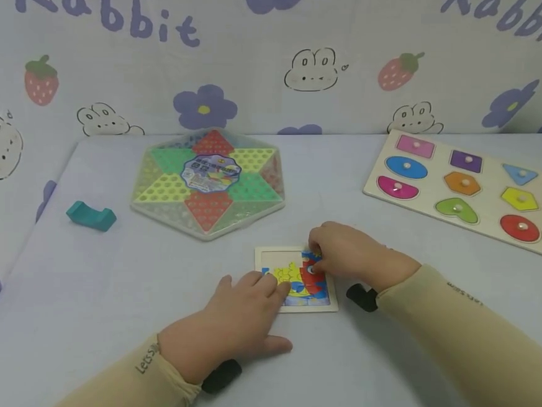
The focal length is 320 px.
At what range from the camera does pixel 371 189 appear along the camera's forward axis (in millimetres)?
575

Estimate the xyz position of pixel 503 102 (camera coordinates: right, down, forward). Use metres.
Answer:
(0.469, -0.227, 0.657)

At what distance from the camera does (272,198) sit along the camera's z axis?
546 mm

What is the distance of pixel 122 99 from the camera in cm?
59.3

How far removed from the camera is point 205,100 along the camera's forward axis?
61.1 centimetres

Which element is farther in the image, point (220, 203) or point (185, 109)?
point (185, 109)

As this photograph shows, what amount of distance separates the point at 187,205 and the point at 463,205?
0.467 meters

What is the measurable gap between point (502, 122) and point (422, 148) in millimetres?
198

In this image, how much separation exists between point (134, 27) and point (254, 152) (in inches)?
11.53

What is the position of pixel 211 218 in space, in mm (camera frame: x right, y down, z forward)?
(-95, 26, 513)

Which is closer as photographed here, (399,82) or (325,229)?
(325,229)

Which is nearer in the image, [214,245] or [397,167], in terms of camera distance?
[214,245]

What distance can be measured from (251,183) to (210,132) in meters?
0.177

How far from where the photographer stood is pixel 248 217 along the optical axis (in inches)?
20.51

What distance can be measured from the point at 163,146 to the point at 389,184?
0.436m

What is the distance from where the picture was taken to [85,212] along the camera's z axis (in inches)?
19.78

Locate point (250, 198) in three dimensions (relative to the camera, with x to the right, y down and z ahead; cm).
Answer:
(-3.4, -1.0, 54.3)

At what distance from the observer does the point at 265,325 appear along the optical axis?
37.0cm

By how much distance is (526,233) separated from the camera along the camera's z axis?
1.710 feet

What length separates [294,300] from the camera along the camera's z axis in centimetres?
44.2

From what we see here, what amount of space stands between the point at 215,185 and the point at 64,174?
0.286m

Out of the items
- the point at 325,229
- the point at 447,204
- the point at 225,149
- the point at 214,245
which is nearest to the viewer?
the point at 325,229

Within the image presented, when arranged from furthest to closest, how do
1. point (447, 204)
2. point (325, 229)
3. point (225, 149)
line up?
1. point (225, 149)
2. point (447, 204)
3. point (325, 229)
